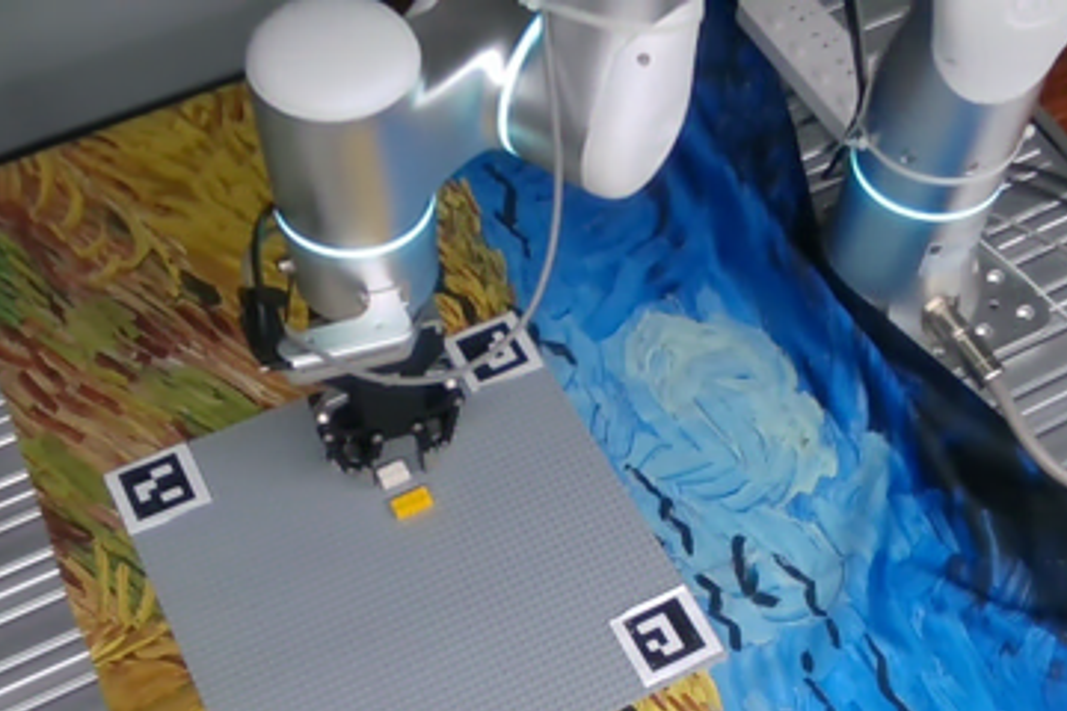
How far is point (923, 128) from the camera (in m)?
1.010
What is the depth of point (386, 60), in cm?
72.8
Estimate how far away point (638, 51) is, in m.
0.769
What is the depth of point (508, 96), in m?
0.811
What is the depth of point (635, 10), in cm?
75.5
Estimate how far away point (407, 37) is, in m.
0.735
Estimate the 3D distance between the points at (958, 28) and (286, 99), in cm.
45.8
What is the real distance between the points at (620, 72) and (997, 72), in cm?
32.4
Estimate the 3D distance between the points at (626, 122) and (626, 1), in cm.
6.7
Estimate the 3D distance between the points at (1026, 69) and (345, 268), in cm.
49.5
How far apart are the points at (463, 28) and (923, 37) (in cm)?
35.6
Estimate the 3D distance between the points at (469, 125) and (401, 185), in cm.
5.5
